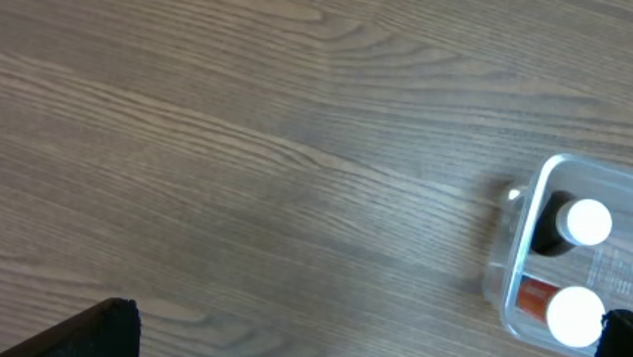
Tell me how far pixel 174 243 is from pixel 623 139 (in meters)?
0.410

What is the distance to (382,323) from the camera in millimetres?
412

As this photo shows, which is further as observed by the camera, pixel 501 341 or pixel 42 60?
pixel 42 60

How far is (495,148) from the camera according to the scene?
418 mm

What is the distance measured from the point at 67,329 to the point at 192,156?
0.360 m

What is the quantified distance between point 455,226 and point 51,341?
373 mm

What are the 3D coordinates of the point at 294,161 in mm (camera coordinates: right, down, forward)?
(-18, -15, 428)

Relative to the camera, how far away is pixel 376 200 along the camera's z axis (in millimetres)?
421

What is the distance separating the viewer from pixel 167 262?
0.428 meters

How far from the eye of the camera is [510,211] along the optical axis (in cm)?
41.3

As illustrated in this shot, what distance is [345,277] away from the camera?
0.417 m

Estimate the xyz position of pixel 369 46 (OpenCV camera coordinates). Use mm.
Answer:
(49, -120, 433)

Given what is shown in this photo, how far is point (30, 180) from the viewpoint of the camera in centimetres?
44.1

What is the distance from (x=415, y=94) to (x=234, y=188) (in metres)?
0.180

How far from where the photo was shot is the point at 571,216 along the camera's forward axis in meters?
0.298

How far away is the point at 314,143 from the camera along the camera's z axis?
0.429 m

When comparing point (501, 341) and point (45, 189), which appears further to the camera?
point (45, 189)

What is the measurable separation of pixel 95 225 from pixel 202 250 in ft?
0.308

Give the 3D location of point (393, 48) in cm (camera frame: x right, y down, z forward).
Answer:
(7.0, -11.9, 43.2)

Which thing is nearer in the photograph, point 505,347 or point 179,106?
point 505,347

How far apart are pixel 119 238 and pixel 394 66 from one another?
28.2 cm
